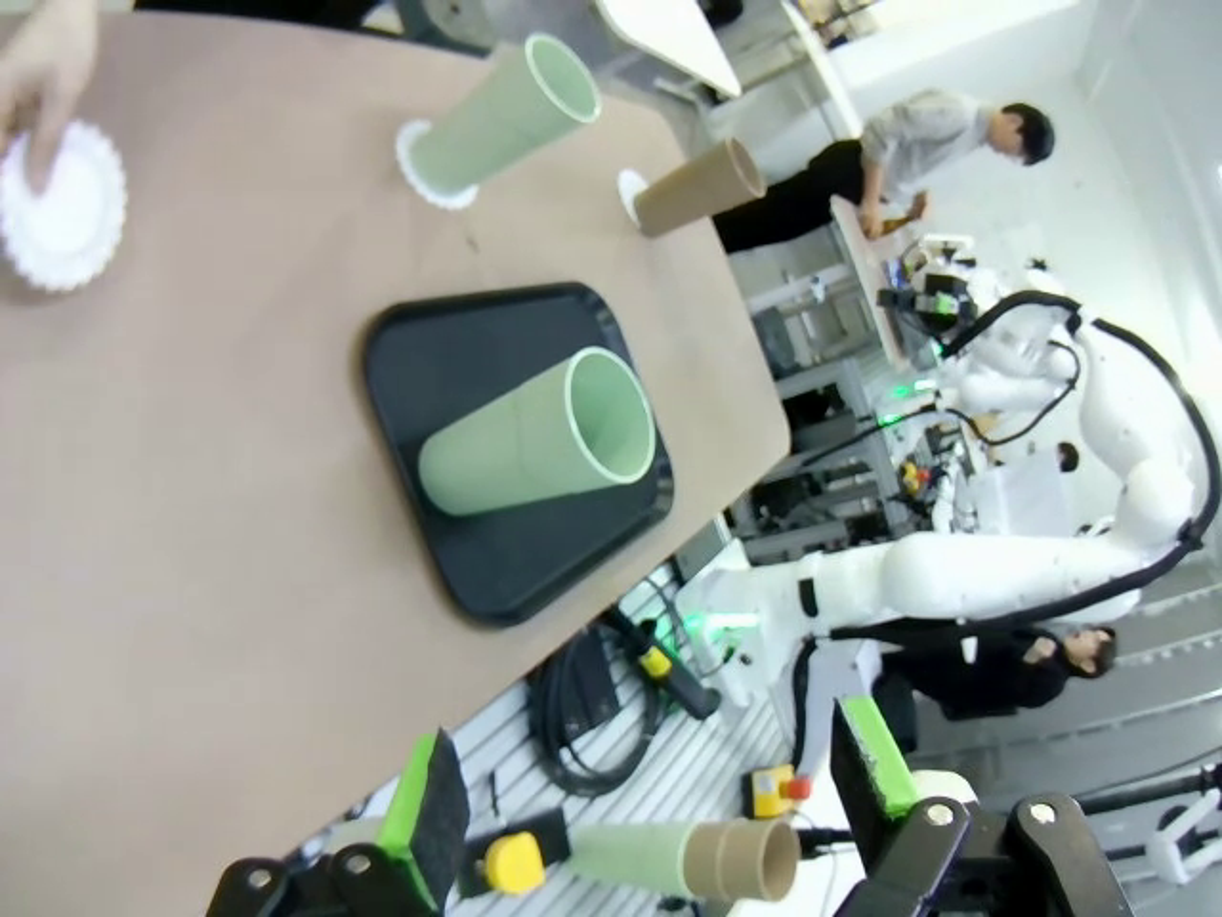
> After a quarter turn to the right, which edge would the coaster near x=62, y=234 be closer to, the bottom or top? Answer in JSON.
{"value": "top"}
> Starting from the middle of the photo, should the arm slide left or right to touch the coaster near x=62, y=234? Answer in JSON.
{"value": "left"}
